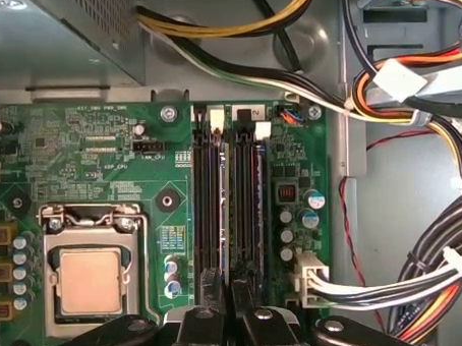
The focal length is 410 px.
Would it be wrong to say the CPU is in the right half of the picture?
yes
If the image centre were the origin and the x-axis pointed right, would the CPU's x value be positive or negative?
negative
